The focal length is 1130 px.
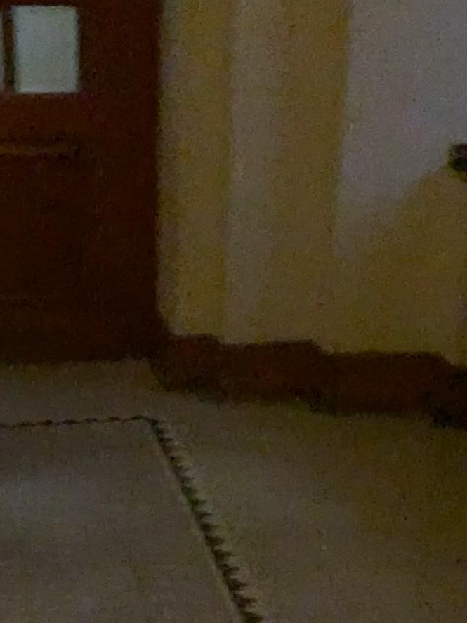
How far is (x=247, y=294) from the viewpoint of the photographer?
4167mm

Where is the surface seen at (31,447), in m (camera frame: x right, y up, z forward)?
(-0.67, -0.46, 3.72)

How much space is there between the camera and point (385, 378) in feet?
13.5

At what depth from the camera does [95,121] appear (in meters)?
4.37

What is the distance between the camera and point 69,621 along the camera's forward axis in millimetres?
2710

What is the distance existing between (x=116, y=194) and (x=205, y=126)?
1.97 feet

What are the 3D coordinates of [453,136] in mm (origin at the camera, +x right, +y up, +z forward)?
(736, 586, 3931)

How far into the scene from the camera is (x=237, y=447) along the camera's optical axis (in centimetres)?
380

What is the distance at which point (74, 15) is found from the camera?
4.25 m

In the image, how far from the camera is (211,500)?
3389 mm

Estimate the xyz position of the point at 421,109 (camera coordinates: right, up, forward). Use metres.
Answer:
(0.62, 0.67, 3.90)

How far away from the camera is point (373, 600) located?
9.45ft

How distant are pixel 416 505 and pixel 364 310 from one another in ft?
2.96

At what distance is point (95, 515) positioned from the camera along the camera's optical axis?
10.7 ft
